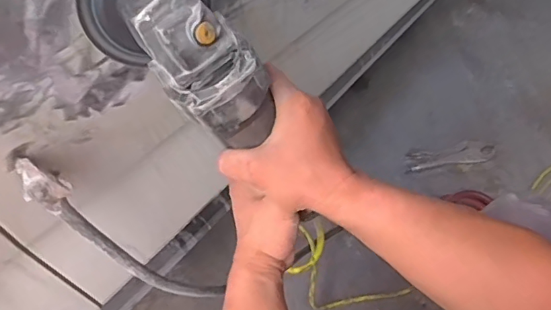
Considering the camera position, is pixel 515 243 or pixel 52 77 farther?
pixel 52 77

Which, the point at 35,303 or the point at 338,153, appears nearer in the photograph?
the point at 338,153

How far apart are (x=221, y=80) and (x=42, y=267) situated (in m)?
0.297

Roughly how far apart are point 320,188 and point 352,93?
2.491 ft

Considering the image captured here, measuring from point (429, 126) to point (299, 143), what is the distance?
2.581ft

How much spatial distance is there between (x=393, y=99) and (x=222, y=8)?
2.321 feet

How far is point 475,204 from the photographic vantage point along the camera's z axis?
0.948 meters

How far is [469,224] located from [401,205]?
5.8 cm

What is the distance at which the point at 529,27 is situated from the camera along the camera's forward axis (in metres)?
1.202

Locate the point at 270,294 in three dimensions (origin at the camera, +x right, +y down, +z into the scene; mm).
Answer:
(-2, 121, 409)

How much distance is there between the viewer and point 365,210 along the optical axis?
1.229 ft

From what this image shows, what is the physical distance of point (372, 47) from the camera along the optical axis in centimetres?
86.8

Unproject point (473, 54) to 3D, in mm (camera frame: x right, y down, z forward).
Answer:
(517, -264, 1175)

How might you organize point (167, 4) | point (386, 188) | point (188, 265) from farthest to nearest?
point (188, 265) → point (386, 188) → point (167, 4)

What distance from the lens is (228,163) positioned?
1.273 ft

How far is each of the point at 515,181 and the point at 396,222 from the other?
2.426 feet

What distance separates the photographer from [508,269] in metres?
0.335

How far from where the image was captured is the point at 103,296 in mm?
586

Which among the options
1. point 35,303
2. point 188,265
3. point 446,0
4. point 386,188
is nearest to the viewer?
point 386,188

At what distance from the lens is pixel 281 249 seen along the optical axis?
431mm

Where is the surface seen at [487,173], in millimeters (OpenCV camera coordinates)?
(466, 39, 974)

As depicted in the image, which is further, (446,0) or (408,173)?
(446,0)

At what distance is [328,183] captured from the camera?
14.88 inches
